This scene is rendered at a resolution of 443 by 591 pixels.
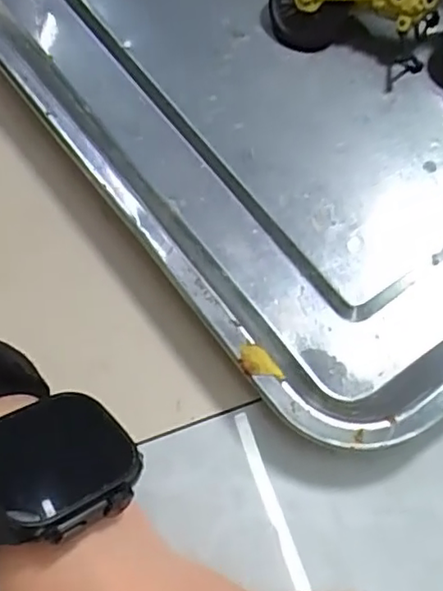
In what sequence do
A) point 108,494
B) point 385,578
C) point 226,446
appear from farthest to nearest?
1. point 226,446
2. point 385,578
3. point 108,494

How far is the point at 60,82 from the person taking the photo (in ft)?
1.026

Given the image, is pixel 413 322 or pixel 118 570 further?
pixel 413 322

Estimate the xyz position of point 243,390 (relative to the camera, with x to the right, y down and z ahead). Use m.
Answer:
(0.009, 0.039, 0.255)

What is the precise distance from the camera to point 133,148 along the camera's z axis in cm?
32.0

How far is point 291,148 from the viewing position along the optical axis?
0.300 m

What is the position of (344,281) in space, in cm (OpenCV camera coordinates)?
(5.4, -0.5, 27.6)

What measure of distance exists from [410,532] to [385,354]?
72mm

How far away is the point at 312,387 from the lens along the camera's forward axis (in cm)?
25.6

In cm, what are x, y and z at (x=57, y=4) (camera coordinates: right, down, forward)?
(-8.0, -14.0, 33.1)

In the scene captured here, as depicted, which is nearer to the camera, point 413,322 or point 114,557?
point 114,557

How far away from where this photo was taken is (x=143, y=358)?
0.272 m

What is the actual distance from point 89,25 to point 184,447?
0.206 meters

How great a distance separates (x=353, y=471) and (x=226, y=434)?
53 mm

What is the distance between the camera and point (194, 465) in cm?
24.6

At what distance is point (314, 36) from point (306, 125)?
0.049m

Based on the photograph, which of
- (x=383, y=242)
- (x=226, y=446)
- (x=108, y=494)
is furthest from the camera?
(x=383, y=242)

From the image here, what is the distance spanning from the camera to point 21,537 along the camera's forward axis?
17.1 cm

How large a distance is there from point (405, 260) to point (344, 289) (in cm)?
3.1

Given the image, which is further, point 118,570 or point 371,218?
point 371,218

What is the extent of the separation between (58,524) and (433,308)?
177mm

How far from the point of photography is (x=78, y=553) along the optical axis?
0.183 meters

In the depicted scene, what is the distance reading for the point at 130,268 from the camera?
0.280 m
